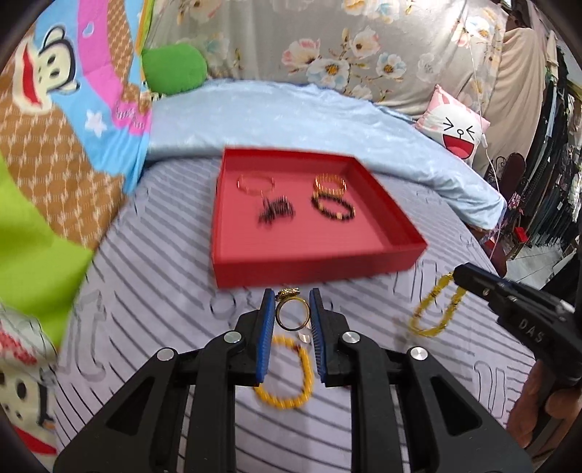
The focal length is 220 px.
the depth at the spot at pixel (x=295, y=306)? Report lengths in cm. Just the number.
21.6
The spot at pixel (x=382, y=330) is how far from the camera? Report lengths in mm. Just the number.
207
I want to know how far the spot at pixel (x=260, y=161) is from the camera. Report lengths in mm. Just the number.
369
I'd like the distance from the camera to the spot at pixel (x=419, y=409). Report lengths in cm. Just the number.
4.4
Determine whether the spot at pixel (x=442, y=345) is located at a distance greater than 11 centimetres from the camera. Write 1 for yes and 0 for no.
1
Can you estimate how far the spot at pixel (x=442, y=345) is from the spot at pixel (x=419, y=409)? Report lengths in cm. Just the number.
22.0
